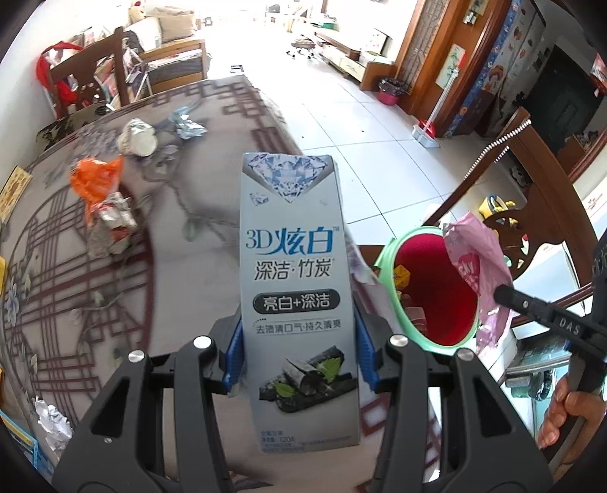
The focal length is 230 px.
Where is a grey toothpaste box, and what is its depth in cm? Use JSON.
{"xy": [296, 295], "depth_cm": 9.5}
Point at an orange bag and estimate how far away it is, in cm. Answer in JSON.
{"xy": [104, 184], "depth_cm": 25.1}
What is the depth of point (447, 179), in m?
1.570
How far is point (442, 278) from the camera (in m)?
0.475
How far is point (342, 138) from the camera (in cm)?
159.6
